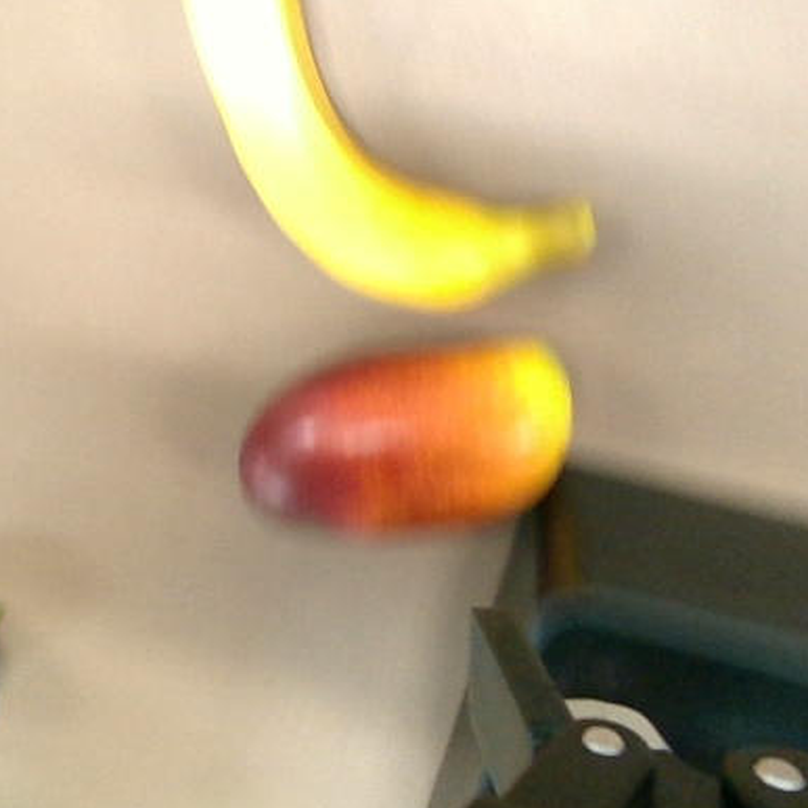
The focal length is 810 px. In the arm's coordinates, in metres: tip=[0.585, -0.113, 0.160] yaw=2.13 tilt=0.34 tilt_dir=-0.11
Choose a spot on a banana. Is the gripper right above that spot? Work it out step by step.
Banana: pixel (409, 241)
Where the gripper would land: (331, 387)
Gap right in the picture ≈ 0.024 m
Gap up in the picture ≈ 0.049 m
Picture right, in the arm's axes = (cos(yaw), sin(yaw)) = (cos(2.13), sin(2.13)) = (-0.531, 0.848)
Picture up, in the arm's axes = (-sin(yaw), cos(yaw)) = (-0.848, -0.531)
Move = gap right · picture right + gap up · picture up = 0.024 · (-0.531, 0.848) + 0.049 · (-0.848, -0.531) = (-0.054, -0.006) m
Target = tip + move = (0.585, -0.113) + (-0.054, -0.006) = (0.531, -0.119) m
Length of the move = √((-0.054)² + (-0.006)²) = 0.054 m
Lined up (within 0.02 m)? 0.054 ≥ 0.02, so no
